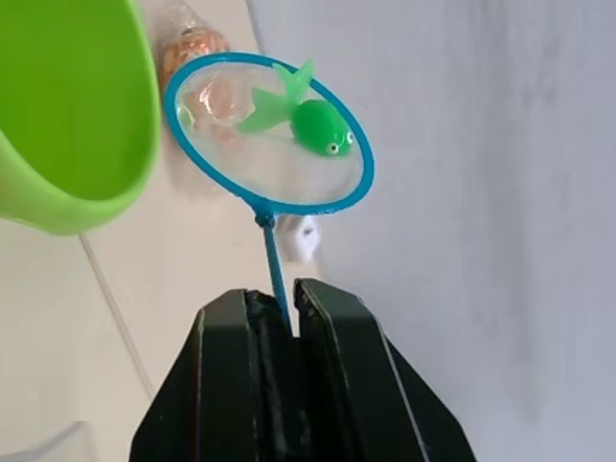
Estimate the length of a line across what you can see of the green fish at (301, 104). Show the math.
True span ≈ 3.5 cm
Endpoints: (253, 90), (342, 116)
Apparent span = √((342 − 253)² + (116 − 90)²) = 93 px
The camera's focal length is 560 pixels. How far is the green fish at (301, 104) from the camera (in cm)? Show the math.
Depth = focal length × true span ÷ apparent span = 560 × 3.5 ÷ 93 = 21.1 cm
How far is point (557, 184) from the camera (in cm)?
55.9
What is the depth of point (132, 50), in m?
0.214
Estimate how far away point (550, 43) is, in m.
0.493
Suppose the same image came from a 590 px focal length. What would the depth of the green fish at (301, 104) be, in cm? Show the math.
Depth = focal length × true span ÷ apparent span = 590 × 3.5 ÷ 93 = 22.2 cm
